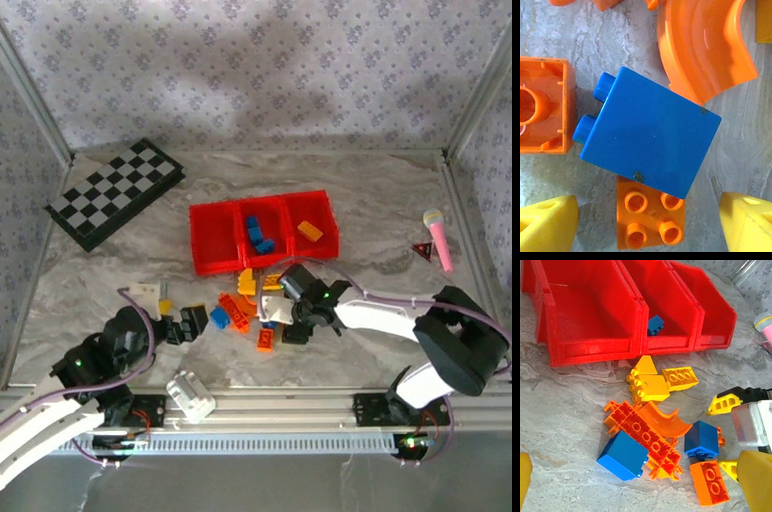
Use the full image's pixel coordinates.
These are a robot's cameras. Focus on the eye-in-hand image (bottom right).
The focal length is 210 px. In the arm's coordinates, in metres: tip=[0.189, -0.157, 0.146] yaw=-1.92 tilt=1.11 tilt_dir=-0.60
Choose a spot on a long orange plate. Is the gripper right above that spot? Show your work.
Long orange plate: pixel (646, 439)
Spot straight below the gripper: (568, 495)
Offset right in the image ≈ 0.076 m
Offset up in the image ≈ 0.063 m
Image right, in the arm's axes = (cos(yaw), sin(yaw)) = (cos(-1.92), sin(-1.92)) = (-0.342, -0.940)
Image up, in the arm's axes = (-sin(yaw), cos(yaw)) = (0.940, -0.342)
Move = offset right × image right + offset up × image up = 0.076 × (-0.342, -0.940) + 0.063 × (0.940, -0.342) = (0.033, -0.093) m
New position = tip + move = (0.189, -0.157) + (0.033, -0.093) = (0.222, -0.250) m
Distance to move = √(0.033² + (-0.093)²) = 0.099 m
Lined up (within 0.02 m)? 0.099 ≥ 0.02, so no
